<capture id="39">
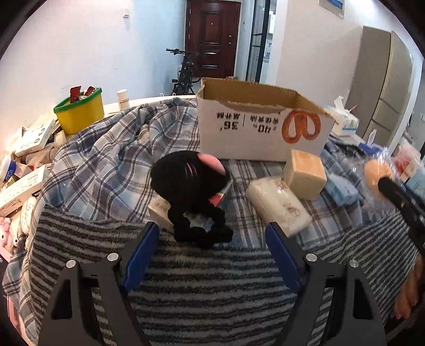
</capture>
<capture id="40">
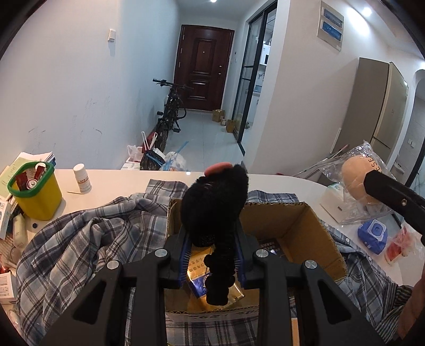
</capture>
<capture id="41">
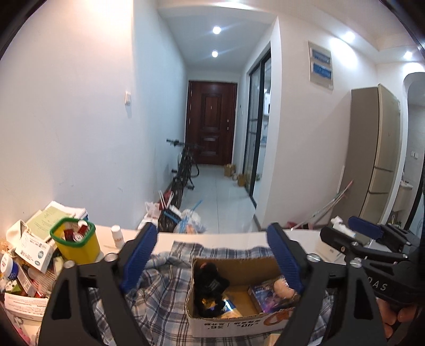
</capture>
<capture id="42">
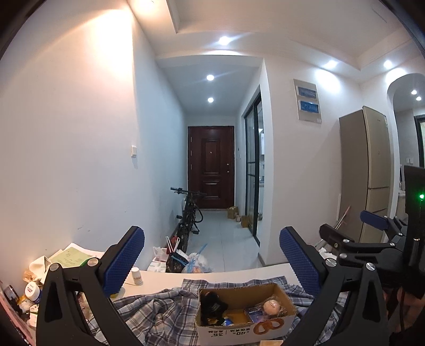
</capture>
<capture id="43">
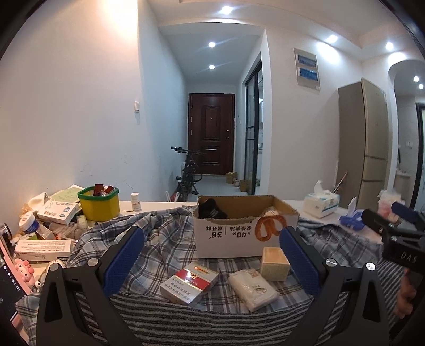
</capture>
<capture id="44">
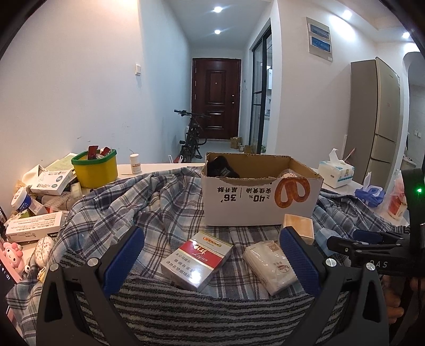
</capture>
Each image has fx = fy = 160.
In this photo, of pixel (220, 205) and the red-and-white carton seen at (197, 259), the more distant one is pixel (220, 205).
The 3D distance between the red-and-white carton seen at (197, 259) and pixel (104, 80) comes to 1.03m.
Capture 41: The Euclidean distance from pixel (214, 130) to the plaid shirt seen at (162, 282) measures 3.88m.
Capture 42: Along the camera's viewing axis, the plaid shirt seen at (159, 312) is 0.31m out.
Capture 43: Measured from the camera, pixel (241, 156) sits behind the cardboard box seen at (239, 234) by 3.22m.
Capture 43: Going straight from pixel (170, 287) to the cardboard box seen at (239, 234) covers 0.16m.
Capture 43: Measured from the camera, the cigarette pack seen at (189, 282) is 0.21m away.
